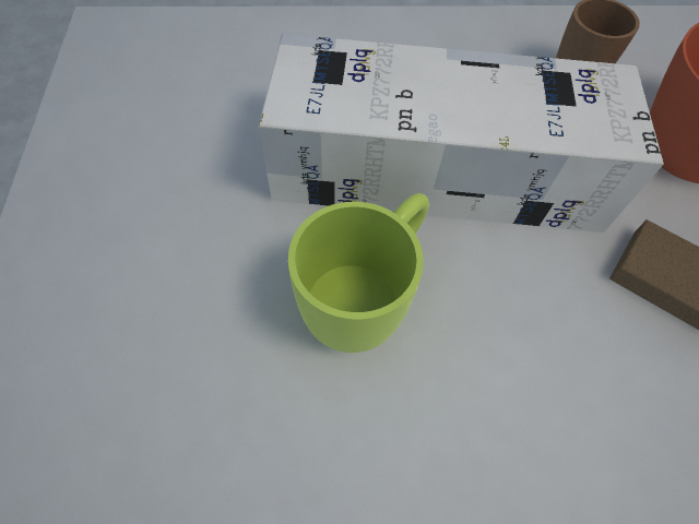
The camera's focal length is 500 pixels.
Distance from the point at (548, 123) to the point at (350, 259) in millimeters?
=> 144 mm
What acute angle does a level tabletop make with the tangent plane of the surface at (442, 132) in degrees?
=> 0°
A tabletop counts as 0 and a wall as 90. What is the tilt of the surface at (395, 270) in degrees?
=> 85°
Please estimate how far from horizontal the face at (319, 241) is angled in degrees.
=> 88°
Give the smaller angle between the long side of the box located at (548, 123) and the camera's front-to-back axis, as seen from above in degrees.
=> 87°
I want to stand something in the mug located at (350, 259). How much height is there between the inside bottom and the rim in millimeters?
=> 60 mm
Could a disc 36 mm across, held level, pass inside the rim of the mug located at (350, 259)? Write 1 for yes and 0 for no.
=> 1
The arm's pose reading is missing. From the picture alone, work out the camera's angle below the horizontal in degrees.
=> 61°
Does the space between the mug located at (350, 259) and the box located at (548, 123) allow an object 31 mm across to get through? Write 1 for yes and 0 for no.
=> 0
